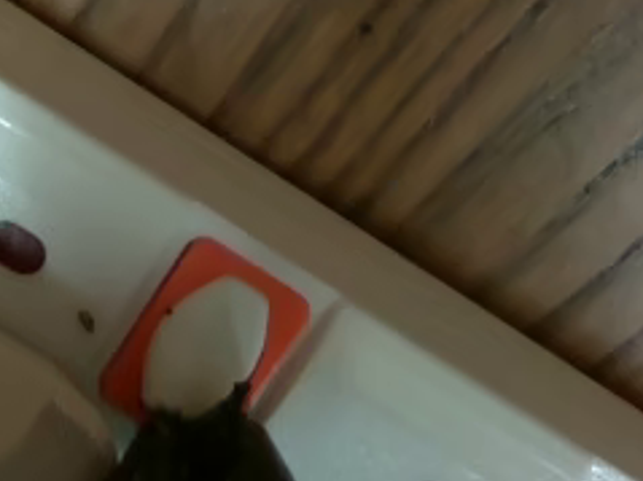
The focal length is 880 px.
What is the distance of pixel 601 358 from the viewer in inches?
4.84

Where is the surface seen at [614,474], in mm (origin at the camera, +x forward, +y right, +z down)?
(108, 33, 26)

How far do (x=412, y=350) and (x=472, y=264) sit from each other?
2.1 cm

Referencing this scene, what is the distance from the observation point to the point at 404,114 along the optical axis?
10.6 cm

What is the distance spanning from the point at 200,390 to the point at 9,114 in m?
0.037

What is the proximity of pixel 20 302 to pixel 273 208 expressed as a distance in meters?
0.030

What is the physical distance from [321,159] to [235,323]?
2.5cm

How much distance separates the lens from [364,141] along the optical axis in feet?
0.356

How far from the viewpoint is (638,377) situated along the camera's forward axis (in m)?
0.124

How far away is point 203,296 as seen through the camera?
0.095 m

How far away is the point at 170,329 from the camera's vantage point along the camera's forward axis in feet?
0.315

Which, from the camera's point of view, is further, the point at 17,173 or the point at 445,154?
the point at 445,154

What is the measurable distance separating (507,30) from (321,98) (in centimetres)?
2.3

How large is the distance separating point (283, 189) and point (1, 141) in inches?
1.36

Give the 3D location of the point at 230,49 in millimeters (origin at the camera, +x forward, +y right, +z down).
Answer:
(103, -11, -23)

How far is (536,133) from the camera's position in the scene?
0.107 metres

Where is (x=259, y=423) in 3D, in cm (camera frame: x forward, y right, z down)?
(10.0, -0.7, 2.0)

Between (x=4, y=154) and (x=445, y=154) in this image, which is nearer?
(x=4, y=154)

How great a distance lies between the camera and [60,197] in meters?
0.090

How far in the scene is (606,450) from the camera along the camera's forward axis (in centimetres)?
11.0
